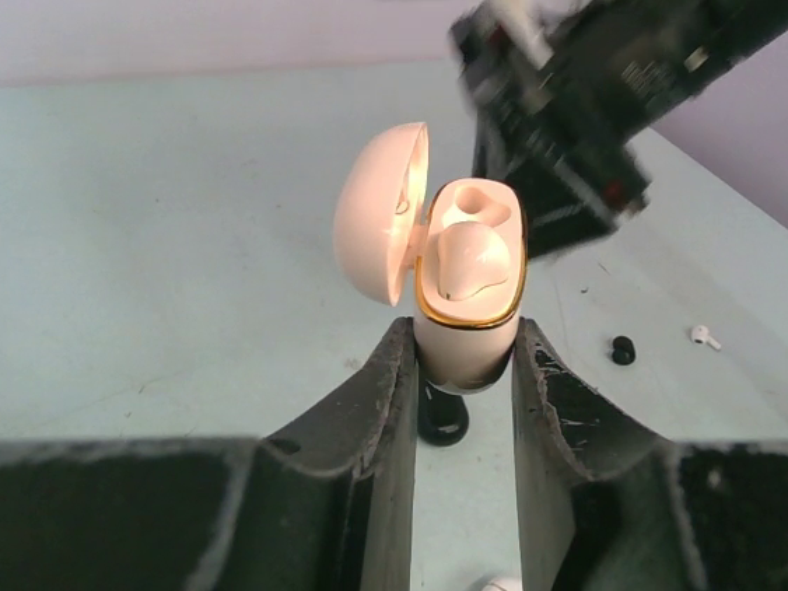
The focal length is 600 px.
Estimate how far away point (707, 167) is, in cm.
89.2
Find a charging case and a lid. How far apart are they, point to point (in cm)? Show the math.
Charging case: pixel (458, 244), depth: about 11.7 cm
Lid: pixel (380, 200), depth: about 11.6 cm
Difference across the image: about 1.7 cm
Depth difference = 11.7 - 11.6 = 0.1 cm
Distance = sqrt(difference across the image^2 + depth difference^2) = sqrt(1.7^2 + 0.1^2) = 1.7 cm
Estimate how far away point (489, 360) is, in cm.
12.3
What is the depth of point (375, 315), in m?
0.483
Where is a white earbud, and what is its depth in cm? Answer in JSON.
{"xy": [701, 335], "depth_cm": 56.5}
